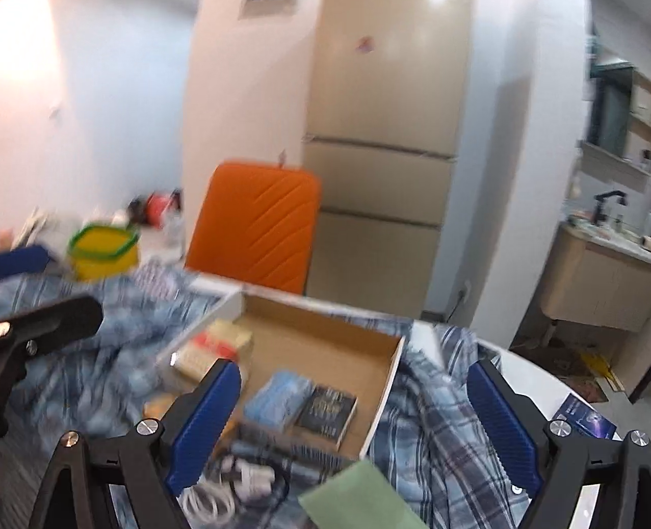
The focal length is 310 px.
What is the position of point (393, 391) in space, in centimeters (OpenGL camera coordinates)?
(7.9, -15.0, -34.2)

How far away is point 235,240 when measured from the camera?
76.3 centimetres

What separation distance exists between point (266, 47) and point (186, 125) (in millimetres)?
652

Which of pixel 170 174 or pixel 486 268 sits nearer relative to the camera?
pixel 486 268

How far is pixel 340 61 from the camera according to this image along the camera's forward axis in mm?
883

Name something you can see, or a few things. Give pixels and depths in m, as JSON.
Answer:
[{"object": "flat green sheet", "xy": [367, 518], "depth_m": 0.184}, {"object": "cardboard box", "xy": [385, 391], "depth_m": 0.300}]

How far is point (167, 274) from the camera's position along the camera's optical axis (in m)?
0.513

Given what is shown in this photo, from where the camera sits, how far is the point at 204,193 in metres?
1.772

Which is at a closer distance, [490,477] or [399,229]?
[490,477]

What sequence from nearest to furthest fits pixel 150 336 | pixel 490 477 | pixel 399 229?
pixel 490 477 < pixel 150 336 < pixel 399 229

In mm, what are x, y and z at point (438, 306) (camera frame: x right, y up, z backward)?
(659, -242, -1738)

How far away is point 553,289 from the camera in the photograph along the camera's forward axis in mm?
1106

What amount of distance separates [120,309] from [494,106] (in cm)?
161.9

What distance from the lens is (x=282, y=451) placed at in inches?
10.31

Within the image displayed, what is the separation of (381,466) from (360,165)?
0.927 metres

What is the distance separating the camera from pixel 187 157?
169.5 cm

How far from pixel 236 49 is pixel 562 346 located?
2.650 m

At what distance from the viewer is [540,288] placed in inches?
47.29
